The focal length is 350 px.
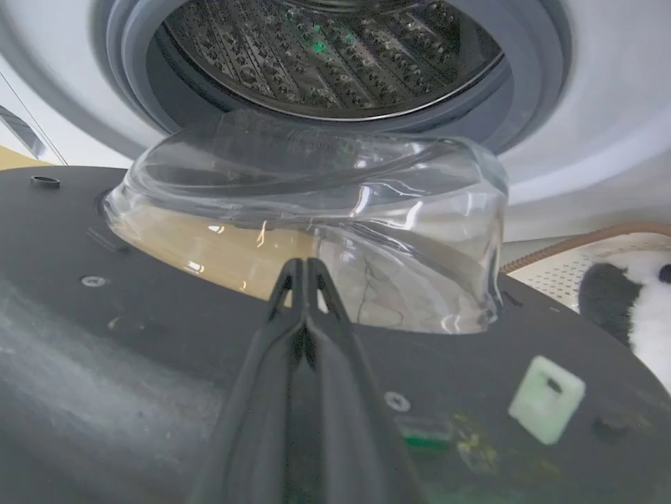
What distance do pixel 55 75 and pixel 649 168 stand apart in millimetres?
483

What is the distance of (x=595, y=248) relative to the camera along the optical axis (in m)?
0.403

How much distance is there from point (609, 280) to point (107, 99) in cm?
52.0

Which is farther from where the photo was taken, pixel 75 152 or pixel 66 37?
pixel 75 152

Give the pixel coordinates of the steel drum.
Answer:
(328, 56)

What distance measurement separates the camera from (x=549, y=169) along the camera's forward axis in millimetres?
334

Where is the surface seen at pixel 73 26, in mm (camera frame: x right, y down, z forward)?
(-163, -142, 191)

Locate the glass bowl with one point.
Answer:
(342, 211)

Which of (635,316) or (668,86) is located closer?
(668,86)

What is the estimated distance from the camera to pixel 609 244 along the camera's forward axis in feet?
1.280

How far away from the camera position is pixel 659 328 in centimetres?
35.3

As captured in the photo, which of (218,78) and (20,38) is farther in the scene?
(218,78)

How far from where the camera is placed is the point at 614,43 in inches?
7.50

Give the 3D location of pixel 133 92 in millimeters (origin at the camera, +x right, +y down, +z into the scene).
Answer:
(-164, -131, 261)

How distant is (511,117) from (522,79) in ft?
0.145

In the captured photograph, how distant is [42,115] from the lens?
0.932 ft

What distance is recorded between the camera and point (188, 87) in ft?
1.137

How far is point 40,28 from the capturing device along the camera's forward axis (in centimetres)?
19.2

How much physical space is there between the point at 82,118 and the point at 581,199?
50.2 cm
